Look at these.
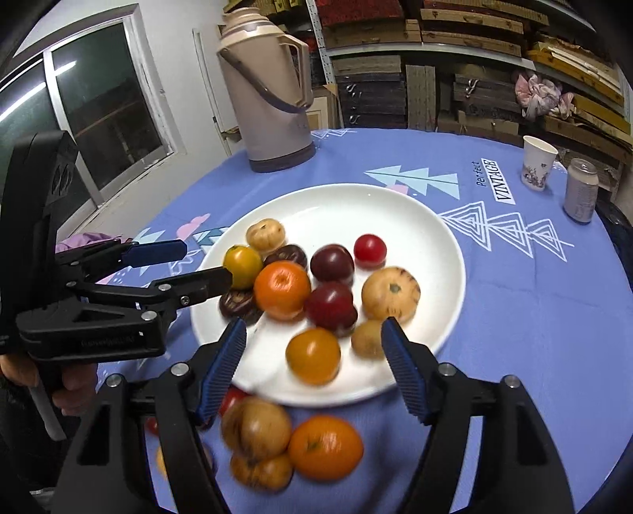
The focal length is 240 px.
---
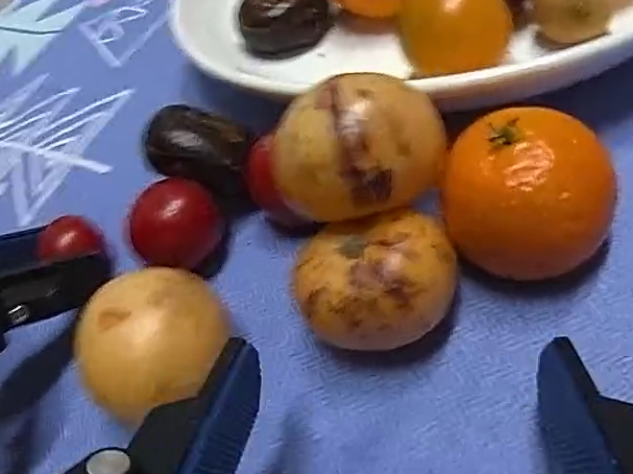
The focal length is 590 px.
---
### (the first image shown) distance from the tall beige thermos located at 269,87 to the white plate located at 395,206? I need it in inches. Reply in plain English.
Just about 13 in.

